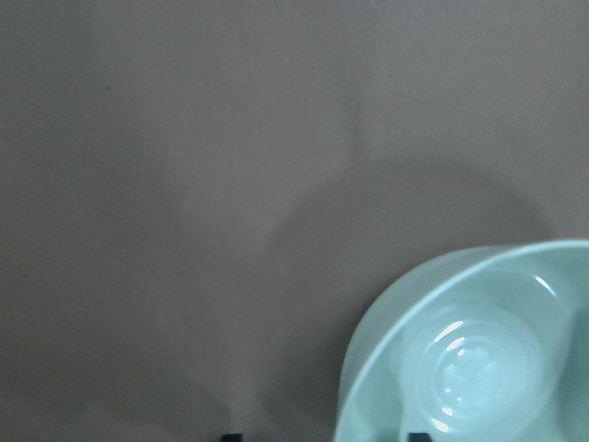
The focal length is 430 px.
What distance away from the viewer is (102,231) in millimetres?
142

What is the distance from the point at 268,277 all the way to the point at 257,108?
0.058 m

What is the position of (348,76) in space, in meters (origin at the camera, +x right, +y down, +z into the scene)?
(0.018, -0.049, 0.142)

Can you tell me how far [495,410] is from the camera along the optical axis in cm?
16.4

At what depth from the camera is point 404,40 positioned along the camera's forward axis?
0.142 metres

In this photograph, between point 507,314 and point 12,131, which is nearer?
point 12,131

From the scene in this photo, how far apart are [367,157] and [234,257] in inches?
2.26

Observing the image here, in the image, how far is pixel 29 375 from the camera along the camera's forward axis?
14.6 cm

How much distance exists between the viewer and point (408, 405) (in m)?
0.161

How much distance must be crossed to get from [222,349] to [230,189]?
0.186ft

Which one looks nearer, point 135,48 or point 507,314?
point 135,48

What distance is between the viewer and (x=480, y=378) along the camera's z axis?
0.530 feet

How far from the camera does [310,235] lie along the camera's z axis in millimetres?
149

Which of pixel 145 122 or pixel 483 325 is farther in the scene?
pixel 483 325

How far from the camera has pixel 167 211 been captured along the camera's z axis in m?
0.143

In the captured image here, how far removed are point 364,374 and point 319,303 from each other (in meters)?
0.028

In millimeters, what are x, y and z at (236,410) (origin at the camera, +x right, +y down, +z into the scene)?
(-21, 68, 155)

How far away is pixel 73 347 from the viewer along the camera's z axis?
146 millimetres

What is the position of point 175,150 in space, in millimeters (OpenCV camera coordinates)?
(-39, -24, 140)

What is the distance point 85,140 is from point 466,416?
6.64 inches

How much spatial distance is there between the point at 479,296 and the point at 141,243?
122 mm
